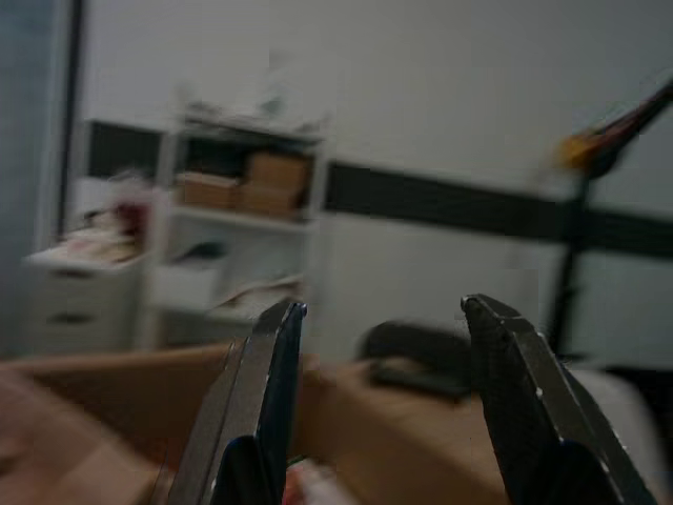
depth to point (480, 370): 95 mm.
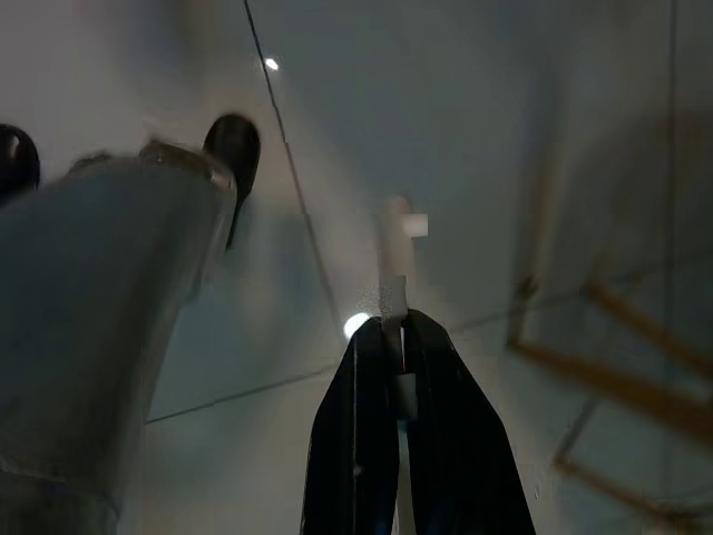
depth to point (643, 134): 836 mm.
